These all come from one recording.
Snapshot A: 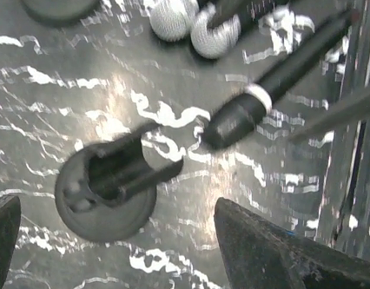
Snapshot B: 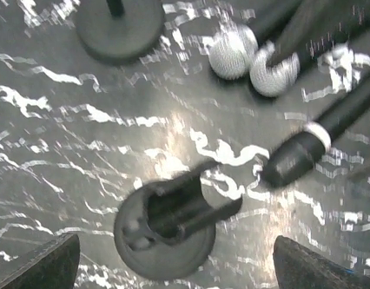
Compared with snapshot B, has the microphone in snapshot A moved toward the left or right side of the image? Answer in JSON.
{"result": "left"}
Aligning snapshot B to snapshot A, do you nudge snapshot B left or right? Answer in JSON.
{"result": "left"}
